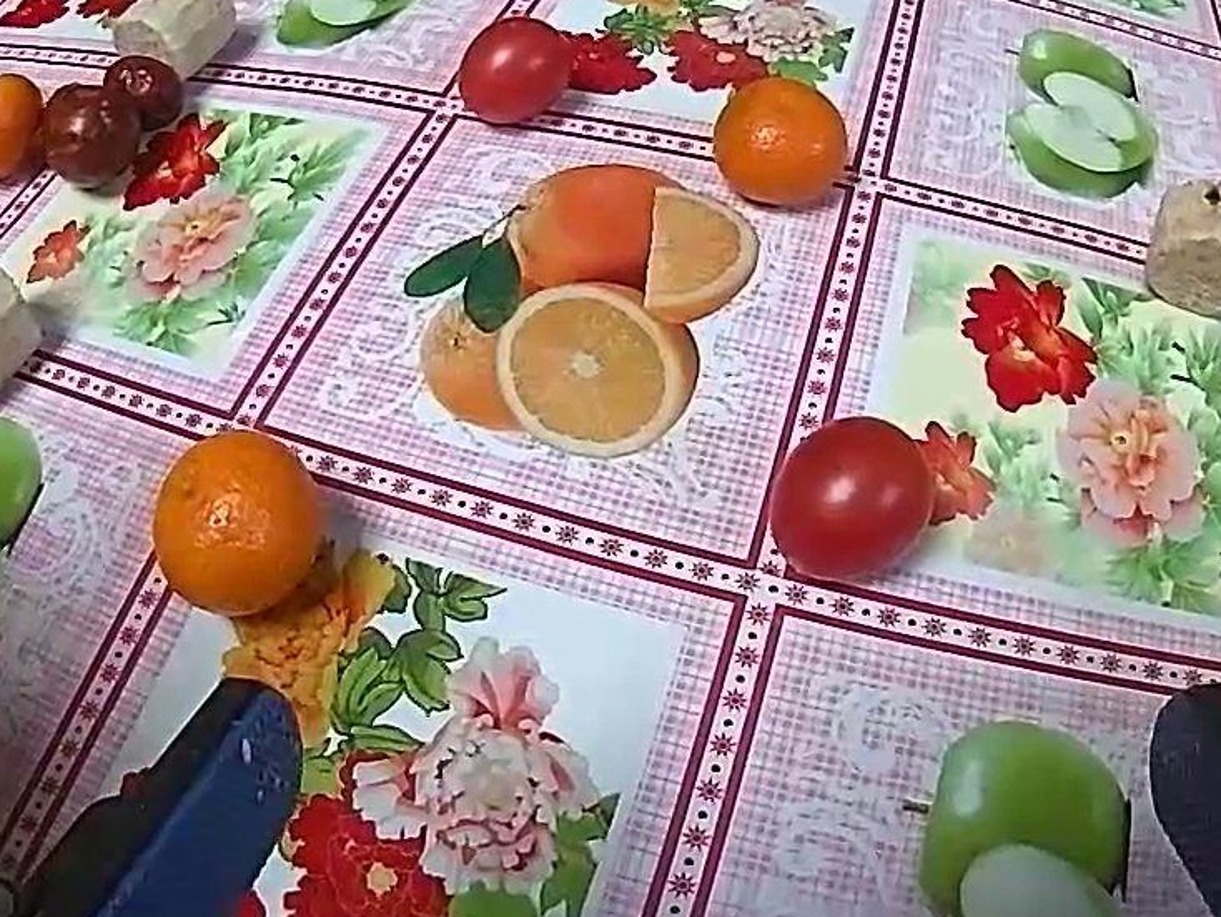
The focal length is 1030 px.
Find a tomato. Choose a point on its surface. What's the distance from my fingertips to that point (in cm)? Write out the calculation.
Where the fingertips would meet: pixel (729, 675), depth: about 12.9 cm
Tomato: pixel (850, 498), depth: about 19.0 cm
Ahead = object depth - fingertip depth = 19.0 - 12.9 = 6.1 cm
Right of the fingertips: about 2.3 cm
Down from the fingertips: about -1.7 cm
Straight-line distance = sqrt(ahead^2 + right^2 + down^2) = sqrt(6.1^2 + 2.3^2 + (-1.7)^2) = 6.7 cm
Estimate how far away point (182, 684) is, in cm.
18.1
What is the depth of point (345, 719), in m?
0.180
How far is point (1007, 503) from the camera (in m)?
0.217
